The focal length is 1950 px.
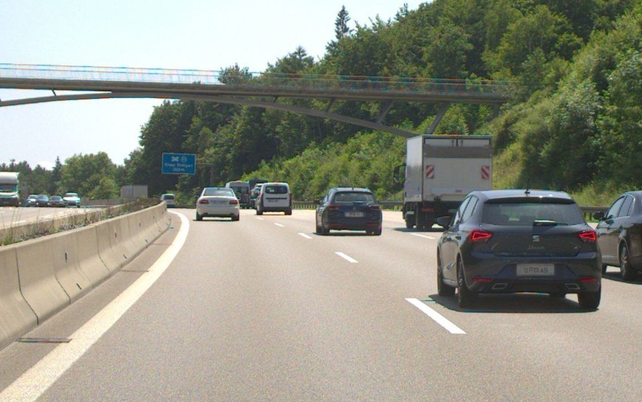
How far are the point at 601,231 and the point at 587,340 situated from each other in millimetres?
3050

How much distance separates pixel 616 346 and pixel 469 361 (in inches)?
82.7

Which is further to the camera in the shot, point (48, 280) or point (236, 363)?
point (48, 280)

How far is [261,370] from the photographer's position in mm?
15737

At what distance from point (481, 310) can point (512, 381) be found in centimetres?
801

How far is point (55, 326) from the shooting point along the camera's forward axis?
19.8m

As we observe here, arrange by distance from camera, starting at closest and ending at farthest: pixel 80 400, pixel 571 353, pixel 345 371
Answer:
pixel 80 400 → pixel 345 371 → pixel 571 353

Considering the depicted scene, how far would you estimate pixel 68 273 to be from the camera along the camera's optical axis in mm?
23043

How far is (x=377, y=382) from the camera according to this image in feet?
48.8

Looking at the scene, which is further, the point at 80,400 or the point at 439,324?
the point at 439,324

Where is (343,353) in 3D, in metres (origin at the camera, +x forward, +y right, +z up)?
(17.31, 0.20, -1.34)

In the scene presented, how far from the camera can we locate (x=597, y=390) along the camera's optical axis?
47.2ft

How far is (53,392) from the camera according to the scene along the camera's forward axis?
45.7ft

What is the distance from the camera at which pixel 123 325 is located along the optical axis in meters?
20.1

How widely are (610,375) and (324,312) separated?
7.53 meters

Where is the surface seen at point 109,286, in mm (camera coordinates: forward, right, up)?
(26883, -2909, -1169)

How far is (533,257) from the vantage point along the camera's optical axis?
21862 mm

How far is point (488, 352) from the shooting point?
17.5 meters

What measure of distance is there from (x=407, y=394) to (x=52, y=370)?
3.23m

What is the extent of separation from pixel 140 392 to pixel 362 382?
1.81m

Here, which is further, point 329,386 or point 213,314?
point 213,314

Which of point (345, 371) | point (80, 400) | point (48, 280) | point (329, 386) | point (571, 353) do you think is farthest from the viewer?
point (48, 280)

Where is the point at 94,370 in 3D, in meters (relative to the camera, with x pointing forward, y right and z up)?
(15.71, -1.82, -1.35)
